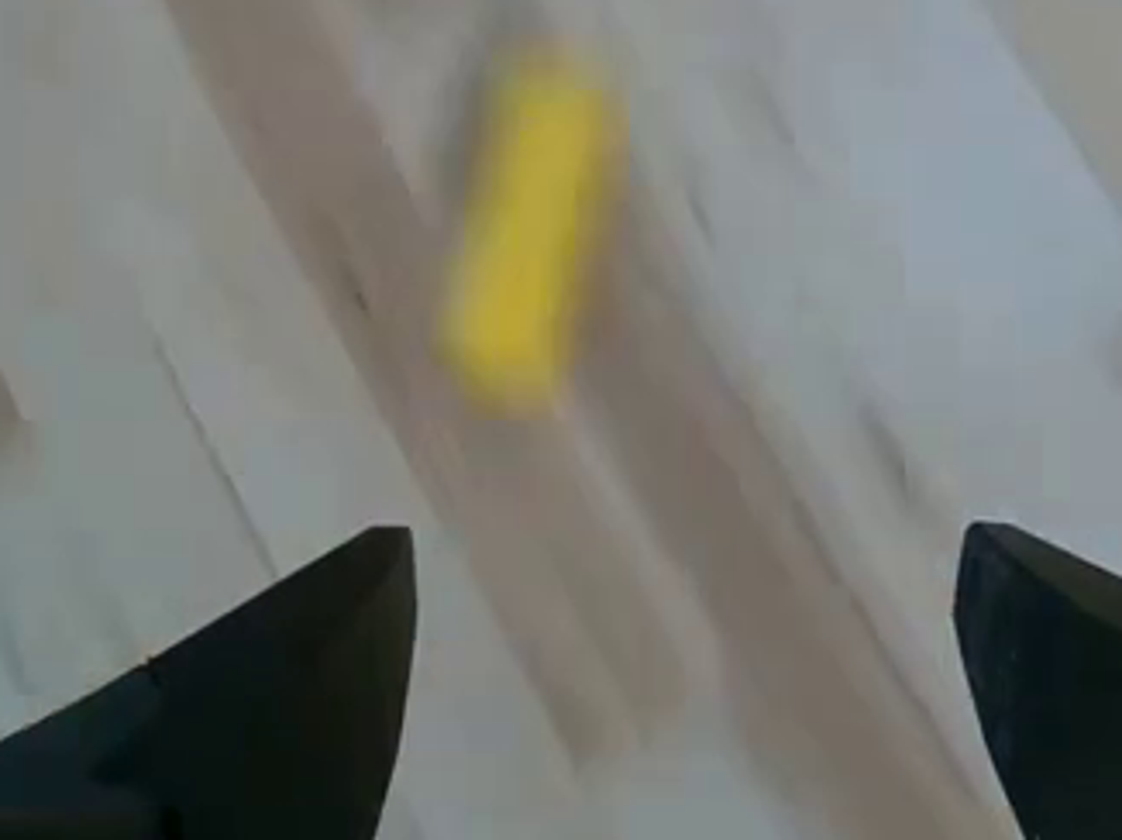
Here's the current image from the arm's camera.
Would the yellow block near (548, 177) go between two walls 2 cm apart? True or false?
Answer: false
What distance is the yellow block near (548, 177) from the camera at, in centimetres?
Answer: 26.1 cm
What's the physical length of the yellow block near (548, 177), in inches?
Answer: 3.4 in
